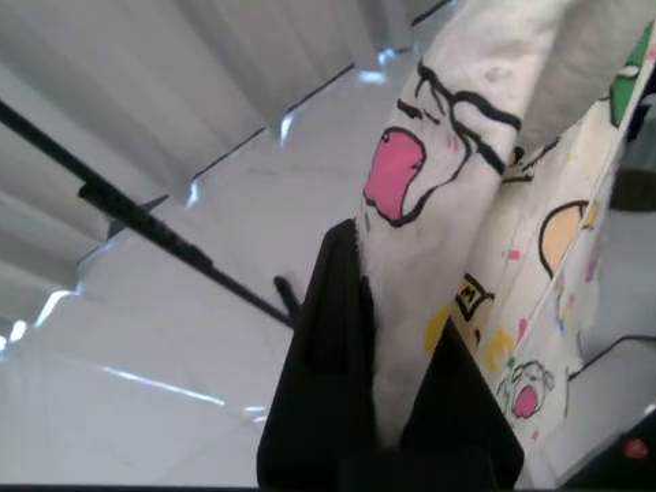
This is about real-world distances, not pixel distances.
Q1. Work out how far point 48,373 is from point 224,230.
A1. 0.77 m

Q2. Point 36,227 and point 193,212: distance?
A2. 0.52 m

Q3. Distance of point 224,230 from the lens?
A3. 1.48 m

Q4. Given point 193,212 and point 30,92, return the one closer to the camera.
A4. Point 30,92

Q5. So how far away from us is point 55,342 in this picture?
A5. 1.53 m

